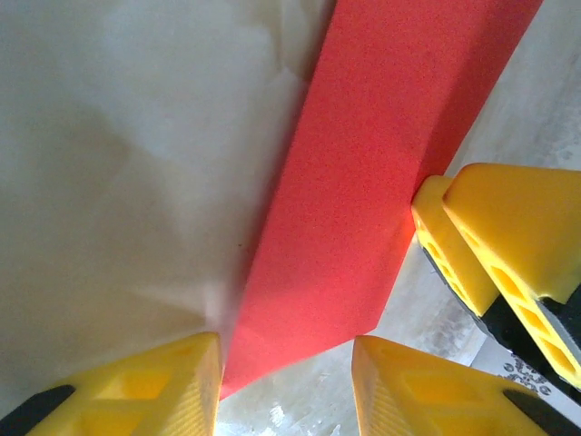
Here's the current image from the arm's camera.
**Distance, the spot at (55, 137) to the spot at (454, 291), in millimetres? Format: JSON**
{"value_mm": 162}

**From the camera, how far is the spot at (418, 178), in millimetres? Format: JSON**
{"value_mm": 134}

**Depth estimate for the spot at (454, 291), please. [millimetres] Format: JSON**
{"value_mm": 161}

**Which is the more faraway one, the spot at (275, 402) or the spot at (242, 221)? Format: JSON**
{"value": "spot at (275, 402)"}

